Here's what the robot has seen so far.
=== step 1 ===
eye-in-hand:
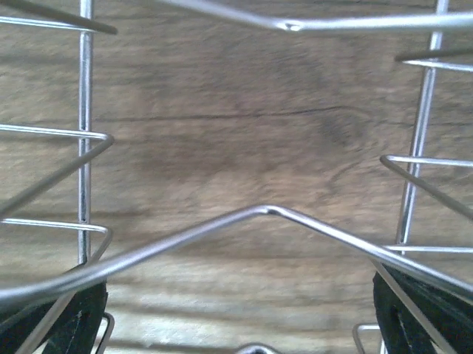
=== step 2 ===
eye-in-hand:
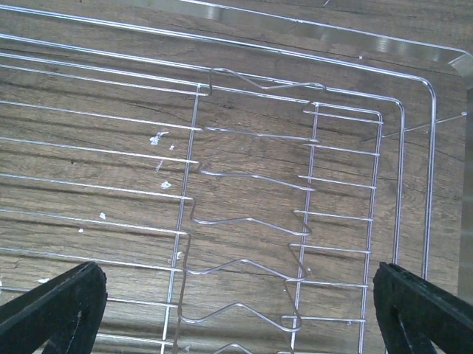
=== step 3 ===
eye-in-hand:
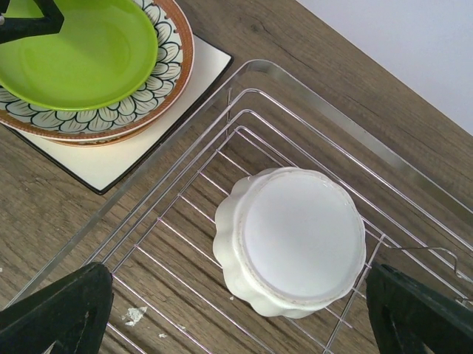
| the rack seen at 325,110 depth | 9.4 inches |
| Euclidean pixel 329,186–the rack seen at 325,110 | 2.6 inches |
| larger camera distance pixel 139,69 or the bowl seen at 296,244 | pixel 139,69 |
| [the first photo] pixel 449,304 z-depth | 2.5 inches |
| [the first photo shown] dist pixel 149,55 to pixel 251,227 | 3.2 inches |
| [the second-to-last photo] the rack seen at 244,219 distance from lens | 10.8 inches |
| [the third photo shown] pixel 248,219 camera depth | 9.1 inches |
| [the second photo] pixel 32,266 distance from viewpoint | 10.0 inches |
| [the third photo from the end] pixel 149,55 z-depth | 4.5 inches |
